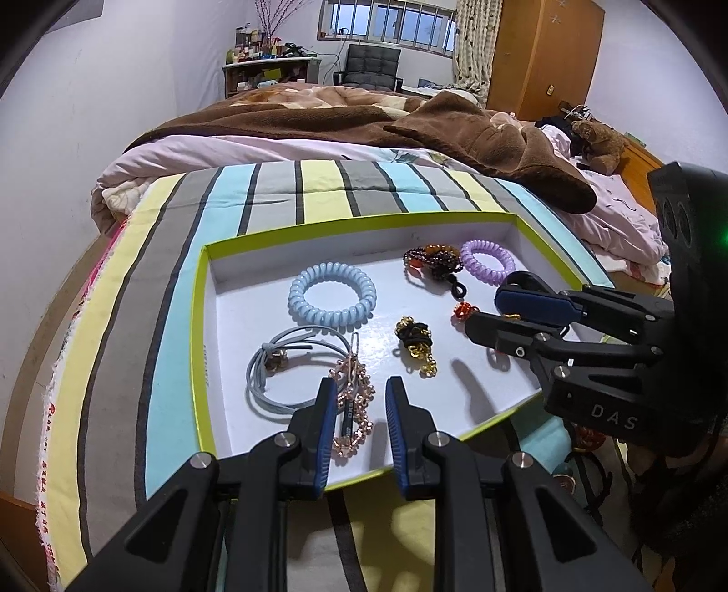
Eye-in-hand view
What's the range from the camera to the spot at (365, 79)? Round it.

1.73 metres

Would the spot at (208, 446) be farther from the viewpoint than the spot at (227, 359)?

no

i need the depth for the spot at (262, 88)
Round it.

0.93 metres

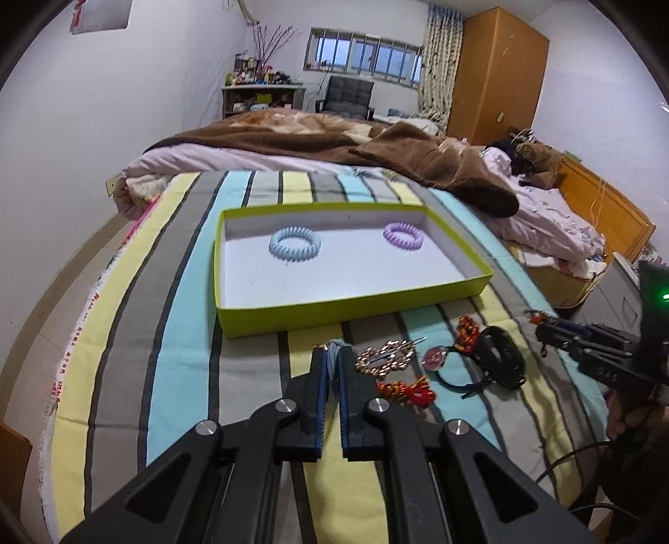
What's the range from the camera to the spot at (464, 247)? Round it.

0.29 metres

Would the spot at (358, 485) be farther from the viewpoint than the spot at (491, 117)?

no

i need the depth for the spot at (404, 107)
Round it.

2.11 metres

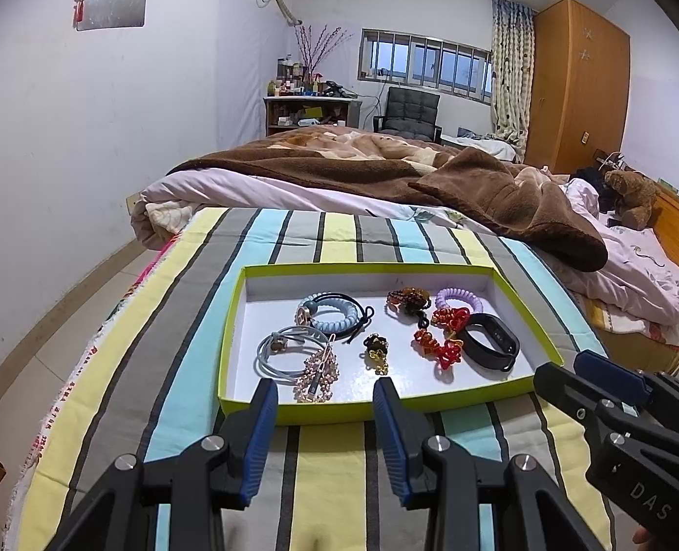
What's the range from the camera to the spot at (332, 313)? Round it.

0.28 metres

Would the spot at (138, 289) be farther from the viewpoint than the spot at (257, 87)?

no

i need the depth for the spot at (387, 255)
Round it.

0.38 metres

